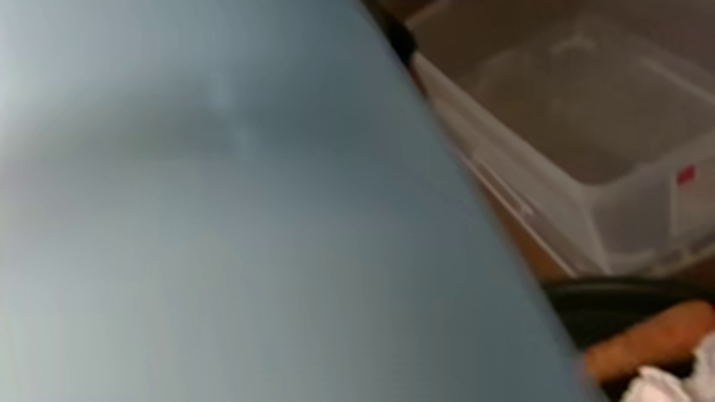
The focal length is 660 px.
Query: By how much does the camera's distance to the point at (x=703, y=106) exceed its distance to the point at (x=659, y=196)? Use cm. No need to be exact. Say it as you would aloud.
Result: fifteen centimetres
Query: Between the point at (x=554, y=37) and the point at (x=709, y=340), how far is it? Use cm. No need to be exact. Say it as you would aloud.
Result: forty-one centimetres
Query: In three-dimensional space, how far apart are the point at (x=645, y=77) and the point at (x=501, y=17)? Use cm. No need to be exact. Say it as you would aloud.
Result: fifteen centimetres
Query: Depth reading at the point at (x=645, y=77)? Use cm. No need to be exact. Say it as you would aloud.
Result: sixty-three centimetres
